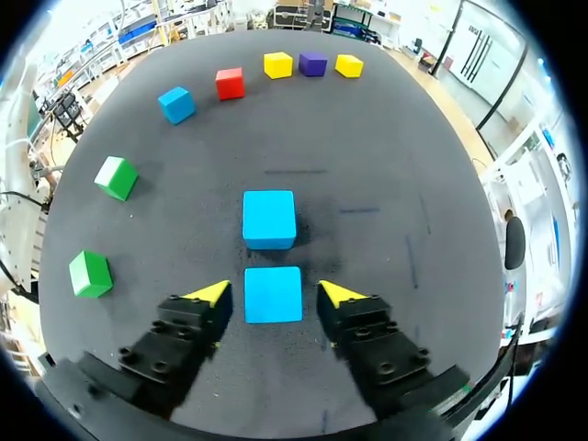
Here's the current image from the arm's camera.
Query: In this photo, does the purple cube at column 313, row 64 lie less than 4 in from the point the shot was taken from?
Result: No
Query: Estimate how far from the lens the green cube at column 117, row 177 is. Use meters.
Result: 0.123 m
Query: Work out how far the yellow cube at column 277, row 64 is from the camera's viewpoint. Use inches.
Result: 7.9 in
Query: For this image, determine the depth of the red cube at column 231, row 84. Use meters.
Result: 0.179 m
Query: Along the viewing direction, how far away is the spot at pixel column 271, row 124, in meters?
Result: 0.180 m
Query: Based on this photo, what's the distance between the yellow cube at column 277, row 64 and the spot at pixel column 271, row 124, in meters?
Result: 0.109 m
